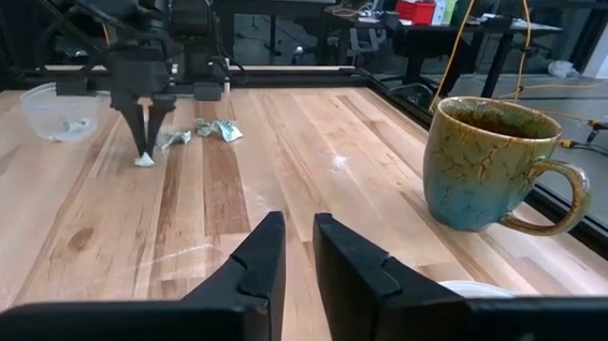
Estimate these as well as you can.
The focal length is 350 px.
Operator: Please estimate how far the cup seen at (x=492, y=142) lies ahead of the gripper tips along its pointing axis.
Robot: 0.174 m ahead.
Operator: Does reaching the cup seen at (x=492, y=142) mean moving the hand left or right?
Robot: For the cup seen at (x=492, y=142), it's right.
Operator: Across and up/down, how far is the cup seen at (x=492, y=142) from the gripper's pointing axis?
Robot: It's 0.169 m right and 0.023 m down in the gripper's frame.
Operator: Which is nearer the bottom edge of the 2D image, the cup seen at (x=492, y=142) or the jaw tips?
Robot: The jaw tips are closer to the bottom edge than the cup seen at (x=492, y=142).
